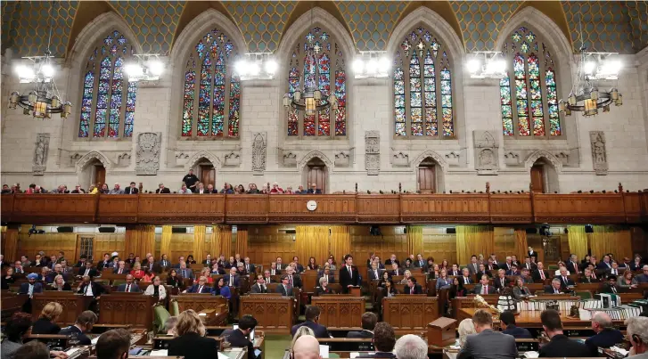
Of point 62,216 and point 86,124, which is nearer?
point 62,216

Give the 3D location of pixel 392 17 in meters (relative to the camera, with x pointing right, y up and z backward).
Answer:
(2.57, 6.07, -16.02)

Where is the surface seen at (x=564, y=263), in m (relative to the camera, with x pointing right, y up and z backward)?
(6.67, -2.32, -11.87)

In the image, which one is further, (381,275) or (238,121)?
(238,121)

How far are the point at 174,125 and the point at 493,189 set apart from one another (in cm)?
1187

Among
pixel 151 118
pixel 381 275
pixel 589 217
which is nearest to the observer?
pixel 381 275

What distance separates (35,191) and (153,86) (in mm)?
5280

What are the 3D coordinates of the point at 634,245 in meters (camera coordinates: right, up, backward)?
(9.84, -2.09, -13.59)

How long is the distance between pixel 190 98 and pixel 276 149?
13.9 feet

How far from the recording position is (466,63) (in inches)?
612

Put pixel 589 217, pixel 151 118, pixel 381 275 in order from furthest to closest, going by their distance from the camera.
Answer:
pixel 151 118 → pixel 589 217 → pixel 381 275

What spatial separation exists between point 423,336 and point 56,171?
561 inches

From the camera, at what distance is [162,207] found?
13250 mm

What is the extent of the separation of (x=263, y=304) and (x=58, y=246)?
9.66 m

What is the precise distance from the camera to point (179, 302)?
28.4ft

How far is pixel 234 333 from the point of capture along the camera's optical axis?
459 cm

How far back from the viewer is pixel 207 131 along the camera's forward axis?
1653 cm

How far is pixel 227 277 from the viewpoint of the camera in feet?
33.2

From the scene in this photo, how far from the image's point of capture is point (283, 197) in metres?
13.3

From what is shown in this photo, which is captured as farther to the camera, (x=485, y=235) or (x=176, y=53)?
(x=176, y=53)

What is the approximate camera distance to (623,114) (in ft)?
50.6

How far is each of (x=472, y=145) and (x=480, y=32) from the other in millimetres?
4234

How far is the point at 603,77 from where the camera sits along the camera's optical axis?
14.4 m
